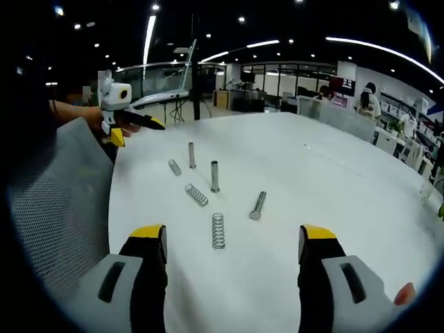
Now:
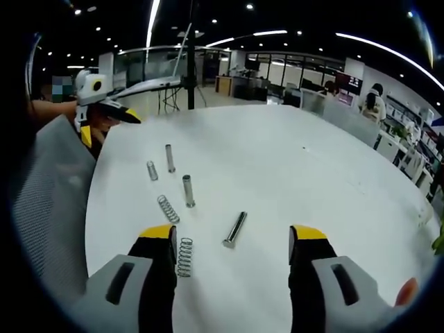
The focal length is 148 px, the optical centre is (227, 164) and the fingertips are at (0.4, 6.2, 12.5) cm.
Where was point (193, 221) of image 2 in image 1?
[220, 202]
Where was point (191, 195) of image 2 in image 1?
[216, 181]
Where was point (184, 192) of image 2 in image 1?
[210, 179]
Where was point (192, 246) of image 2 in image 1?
[223, 220]
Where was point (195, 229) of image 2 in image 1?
[224, 208]
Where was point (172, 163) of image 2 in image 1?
[193, 160]
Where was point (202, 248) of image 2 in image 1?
[232, 221]
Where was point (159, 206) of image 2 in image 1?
[186, 193]
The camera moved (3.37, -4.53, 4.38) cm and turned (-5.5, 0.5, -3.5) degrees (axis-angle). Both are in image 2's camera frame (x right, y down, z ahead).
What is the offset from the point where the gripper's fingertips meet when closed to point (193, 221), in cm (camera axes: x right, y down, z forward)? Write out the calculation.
Same point in image 1: (220, 202)
Lens distortion: too large to triangulate
Depth by eye ≈ 20.1 cm
Right of the camera ≈ -5.1 cm
Down from the camera ≈ 8.4 cm
Offset = (right, down, depth) - fingertips = (-5.1, 8.4, 20.1) - (0.4, 6.2, 12.5) = (-5.5, 2.2, 7.6) cm
Between the fingers? no
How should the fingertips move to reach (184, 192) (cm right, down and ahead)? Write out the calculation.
Same point in image 1: (210, 179)
Lens distortion: small
Corrected for the turn = (210, 179) rotated by (5.5, -0.5, 3.5) degrees = (208, 164)
Shift in y = 164 - 192 = -28 px
Pixels from centre = 164 - 164 = 0 px
Depth = (focal length * move down - pixels from centre * move ahead) / shift = (148 * (-4.53) - 0 * 4.38) / (-28) = (-670.44 - 0) / (-28) = -670.44 / (-28) = 23.9 cm
Right of the camera ≈ -7.4 cm
Down from the camera ≈ 4.8 cm
Offset = (right, down, depth) - fingertips = (-7.4, 4.8, 23.9) - (0.4, 6.2, 12.5) = (-7.8, -1.4, 11.4) cm
Between the fingers? no
